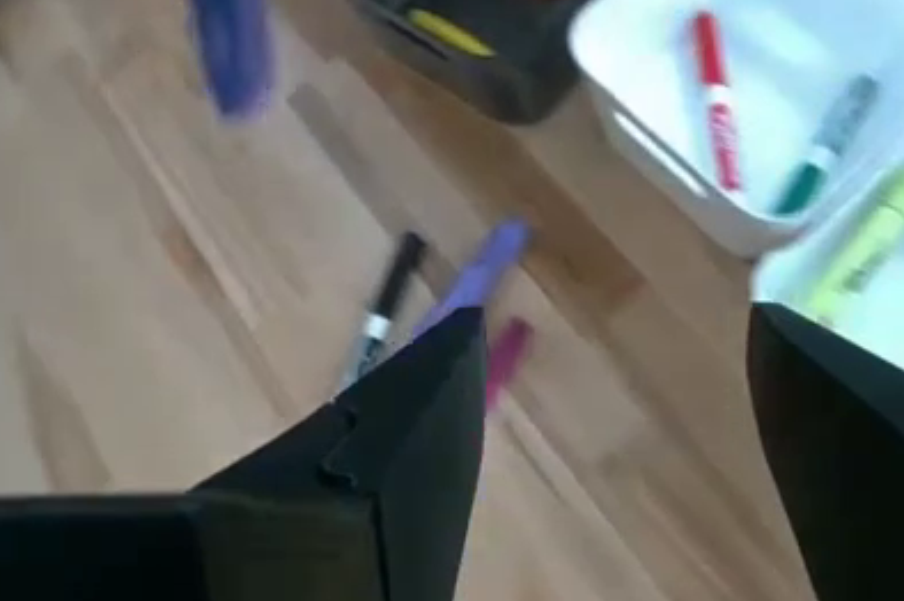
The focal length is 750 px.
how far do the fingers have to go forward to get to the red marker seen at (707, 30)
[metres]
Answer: 0.323m along the approach axis.
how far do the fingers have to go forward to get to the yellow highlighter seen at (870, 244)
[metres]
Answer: 0.225m along the approach axis.
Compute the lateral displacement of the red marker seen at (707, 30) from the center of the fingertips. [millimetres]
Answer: My estimate is 73mm right.
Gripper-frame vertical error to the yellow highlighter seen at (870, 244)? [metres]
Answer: You'd move 0.082m down.
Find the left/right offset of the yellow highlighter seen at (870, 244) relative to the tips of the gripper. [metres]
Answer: About 0.137m right.
